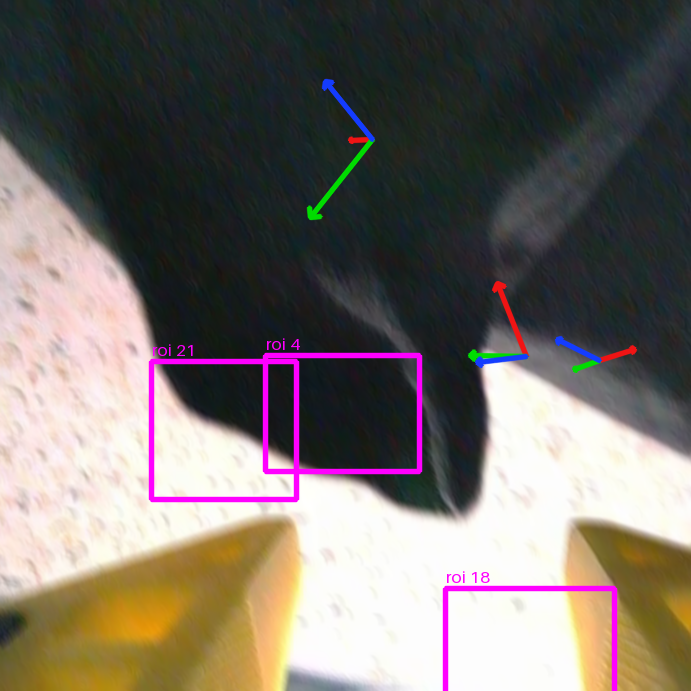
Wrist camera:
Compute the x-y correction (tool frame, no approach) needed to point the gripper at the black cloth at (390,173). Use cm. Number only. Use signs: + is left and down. 0.8, -4.3
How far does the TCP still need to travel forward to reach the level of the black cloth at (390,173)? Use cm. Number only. 5.2
